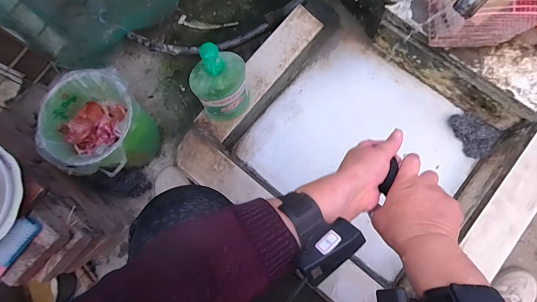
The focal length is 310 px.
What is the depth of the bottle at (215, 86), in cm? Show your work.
Opposite edges: (215, 44), (215, 120)
Real size ≈ 16.1 cm
Size in the image = 120 - 44 = 76 px
Depth = focal length × real size / size in the image = 310 × 16.1 / 76 = 65.7 cm
